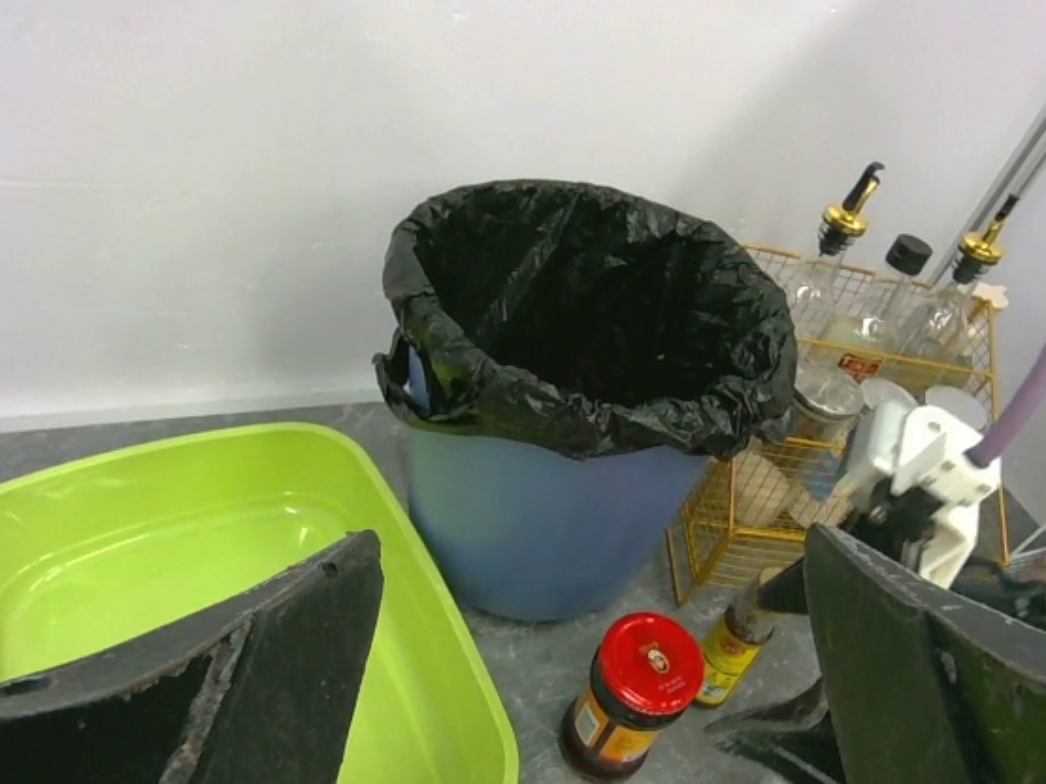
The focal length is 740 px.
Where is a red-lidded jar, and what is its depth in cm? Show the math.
Location: (647, 669)
Opposite edges: (591, 679), (673, 721)
Size in pixels = √((673 − 591)² + (721 − 679)²) = 92 px
Real size ≈ 5.5 cm
Depth = focal length × real size ÷ size in pixels = 740 × 5.5 ÷ 92 = 44.2 cm
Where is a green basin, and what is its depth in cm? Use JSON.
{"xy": [114, 545], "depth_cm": 54.4}
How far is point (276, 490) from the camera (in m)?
0.60
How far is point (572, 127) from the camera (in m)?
0.63
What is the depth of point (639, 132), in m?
0.66
